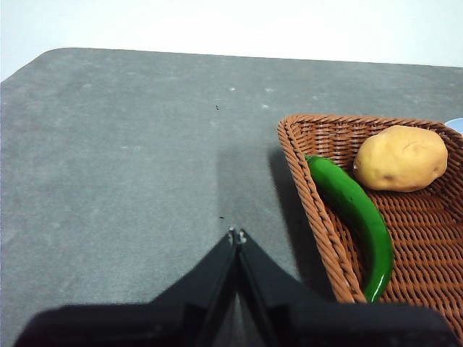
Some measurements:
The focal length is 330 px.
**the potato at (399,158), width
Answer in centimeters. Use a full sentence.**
The potato at (399,158) measures 8.5cm across.

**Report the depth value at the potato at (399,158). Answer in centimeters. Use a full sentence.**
Looking through the camera, the potato at (399,158) is about 29.8cm away.

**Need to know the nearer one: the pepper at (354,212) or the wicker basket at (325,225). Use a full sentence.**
Checking the pepper at (354,212) against the wicker basket at (325,225), the one with less depth is the wicker basket.

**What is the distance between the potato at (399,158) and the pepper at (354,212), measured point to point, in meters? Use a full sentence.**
The direct distance between the potato at (399,158) and the pepper at (354,212) works out to 0.071m.

